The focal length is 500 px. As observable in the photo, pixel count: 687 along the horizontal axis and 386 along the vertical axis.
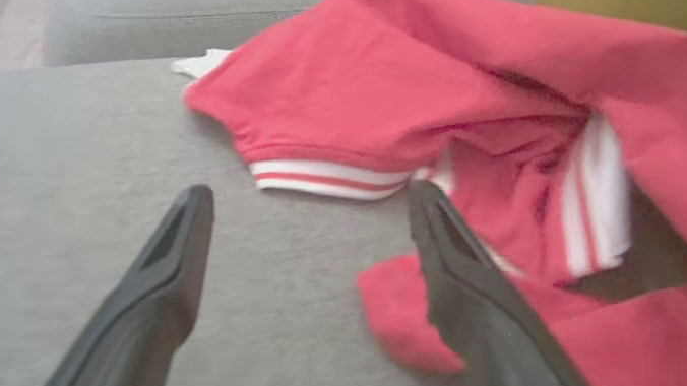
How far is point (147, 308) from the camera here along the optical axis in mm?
73

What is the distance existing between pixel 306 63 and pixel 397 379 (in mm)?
138

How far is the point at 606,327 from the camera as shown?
0.522ft

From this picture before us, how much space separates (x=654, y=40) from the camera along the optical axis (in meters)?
0.169

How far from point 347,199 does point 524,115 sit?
3.26 inches

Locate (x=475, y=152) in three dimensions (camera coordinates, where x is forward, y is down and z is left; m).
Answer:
(0.220, -0.018, -0.057)

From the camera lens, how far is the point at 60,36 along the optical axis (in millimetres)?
446

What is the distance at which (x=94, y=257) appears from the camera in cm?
18.1

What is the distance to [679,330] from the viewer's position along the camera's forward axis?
0.516 ft

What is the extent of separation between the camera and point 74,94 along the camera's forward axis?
0.894 ft

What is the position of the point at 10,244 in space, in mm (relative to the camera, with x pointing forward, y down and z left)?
(182, 20, 127)

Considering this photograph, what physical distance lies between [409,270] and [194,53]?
1.200ft

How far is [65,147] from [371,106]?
0.147 metres

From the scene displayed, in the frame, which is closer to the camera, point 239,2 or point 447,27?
point 447,27

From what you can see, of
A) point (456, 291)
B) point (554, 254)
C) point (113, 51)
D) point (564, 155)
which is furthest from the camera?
point (113, 51)

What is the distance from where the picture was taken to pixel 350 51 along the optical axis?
0.224 metres

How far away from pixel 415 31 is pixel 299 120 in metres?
0.076

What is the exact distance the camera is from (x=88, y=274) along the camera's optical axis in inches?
6.88

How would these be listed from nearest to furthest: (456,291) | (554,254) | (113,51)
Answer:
(456,291) < (554,254) < (113,51)

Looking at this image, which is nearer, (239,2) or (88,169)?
(88,169)

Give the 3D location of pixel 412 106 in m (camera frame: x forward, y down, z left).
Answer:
(0.206, -0.036, -0.028)

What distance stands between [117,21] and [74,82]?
181 mm

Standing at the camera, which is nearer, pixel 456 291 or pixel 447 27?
pixel 456 291
